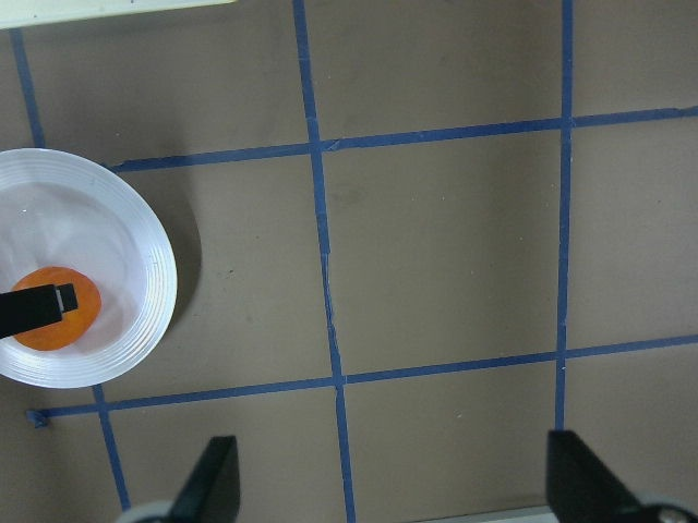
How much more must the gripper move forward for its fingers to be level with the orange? Approximately 26.4 cm
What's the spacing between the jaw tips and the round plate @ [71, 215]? Approximately 41.1 cm
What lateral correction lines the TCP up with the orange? Left: 26.6 cm
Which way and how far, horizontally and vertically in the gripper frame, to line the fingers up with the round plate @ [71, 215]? Left: 26.6 cm, up: 6.6 cm
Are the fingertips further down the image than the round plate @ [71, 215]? Yes
